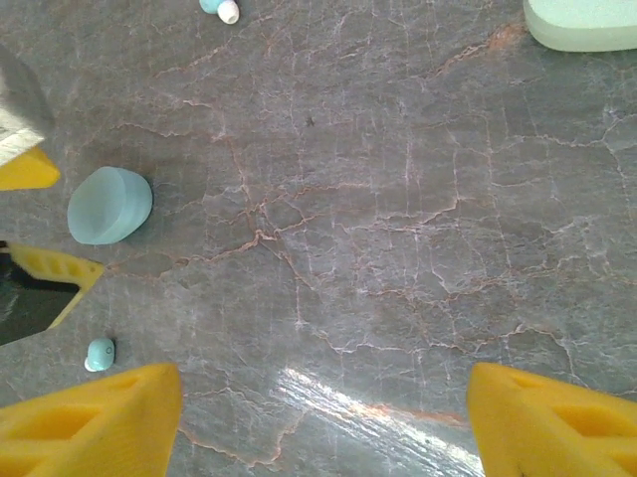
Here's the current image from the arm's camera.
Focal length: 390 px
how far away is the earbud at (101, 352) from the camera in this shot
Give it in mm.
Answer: 256 mm
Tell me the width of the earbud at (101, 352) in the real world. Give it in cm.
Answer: 1.7 cm
